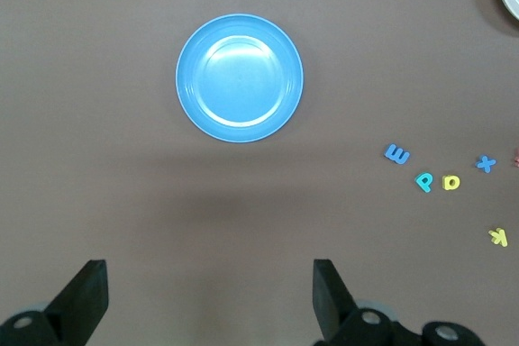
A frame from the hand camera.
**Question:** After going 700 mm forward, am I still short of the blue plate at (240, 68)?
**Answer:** No.

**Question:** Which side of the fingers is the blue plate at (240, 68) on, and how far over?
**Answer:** Right 20 mm.

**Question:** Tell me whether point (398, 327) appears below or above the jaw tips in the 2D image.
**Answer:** Below.

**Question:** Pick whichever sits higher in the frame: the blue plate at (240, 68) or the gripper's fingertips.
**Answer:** The blue plate at (240, 68).

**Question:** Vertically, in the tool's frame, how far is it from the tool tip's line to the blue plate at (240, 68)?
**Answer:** Up 134 mm.

